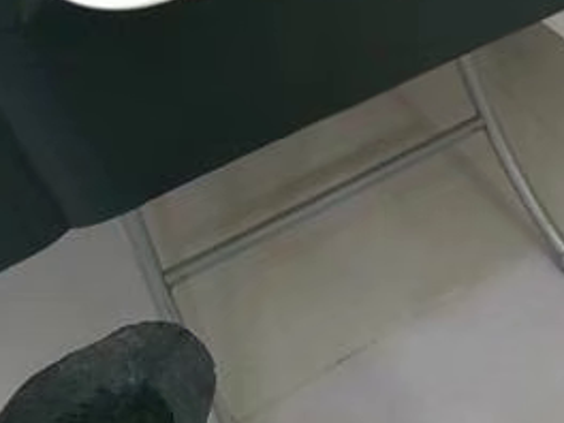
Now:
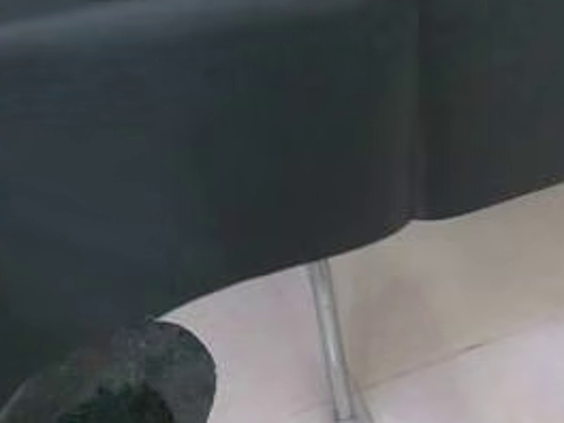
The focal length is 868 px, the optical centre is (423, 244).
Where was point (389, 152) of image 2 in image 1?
[16, 176]
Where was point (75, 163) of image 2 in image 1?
out of view
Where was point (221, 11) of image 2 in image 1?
out of view
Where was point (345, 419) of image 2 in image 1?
out of view
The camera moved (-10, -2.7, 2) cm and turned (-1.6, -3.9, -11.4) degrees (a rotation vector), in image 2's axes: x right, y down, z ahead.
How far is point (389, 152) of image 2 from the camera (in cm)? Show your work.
In image 1: (16, 176)
Lens distortion: small
With the camera's turn undone = (16, 176) rotated by (1.6, 3.9, 11.4) degrees = (107, 82)
Parallax in x = 107 - 389 = -282 px
Pixels from centre = 107 - 423 = -316 px
Depth = (focal length × move right - pixels from centre × move ahead) / parallax = (868 × (-10) - (-316) × 2) / (-282) = (-8680 - (-632)) / (-282) = -8048 / (-282) = 28.5 cm
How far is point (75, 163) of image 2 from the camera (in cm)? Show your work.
In image 1: out of view, so can't triangulate
Estimated depth ≈ 24.5 cm
